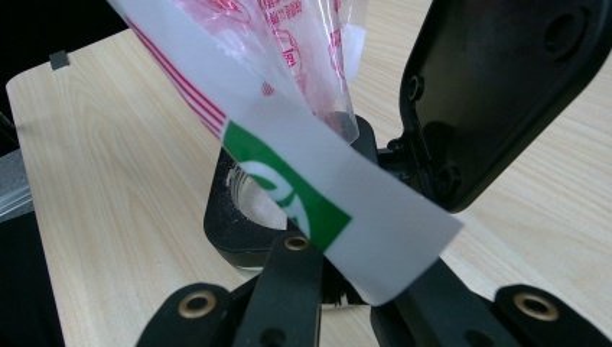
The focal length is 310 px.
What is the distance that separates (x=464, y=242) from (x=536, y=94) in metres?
0.15

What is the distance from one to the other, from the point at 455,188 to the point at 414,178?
26 millimetres

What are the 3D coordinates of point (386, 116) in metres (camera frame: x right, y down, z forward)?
(0.069, -0.049, 0.270)

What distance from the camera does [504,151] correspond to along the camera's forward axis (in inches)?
2.95

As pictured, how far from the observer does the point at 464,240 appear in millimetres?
193

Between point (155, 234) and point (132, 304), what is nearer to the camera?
point (132, 304)

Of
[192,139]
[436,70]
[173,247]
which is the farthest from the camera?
[192,139]

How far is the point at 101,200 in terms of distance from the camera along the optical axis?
25.1 cm

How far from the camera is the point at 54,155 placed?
294mm

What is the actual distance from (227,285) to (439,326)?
0.532 feet

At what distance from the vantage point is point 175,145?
0.28 meters

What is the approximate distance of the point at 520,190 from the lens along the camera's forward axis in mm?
210

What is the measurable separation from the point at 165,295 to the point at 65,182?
6.17 inches

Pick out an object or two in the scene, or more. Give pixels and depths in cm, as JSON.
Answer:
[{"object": "black-lidded jar", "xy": [238, 217], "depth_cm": 12.6}]

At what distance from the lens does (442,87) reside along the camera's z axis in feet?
0.36

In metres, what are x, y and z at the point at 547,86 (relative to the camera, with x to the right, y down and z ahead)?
(0.050, -0.018, 0.064)

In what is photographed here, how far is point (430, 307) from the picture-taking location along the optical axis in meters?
0.06

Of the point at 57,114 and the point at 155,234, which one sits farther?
the point at 57,114
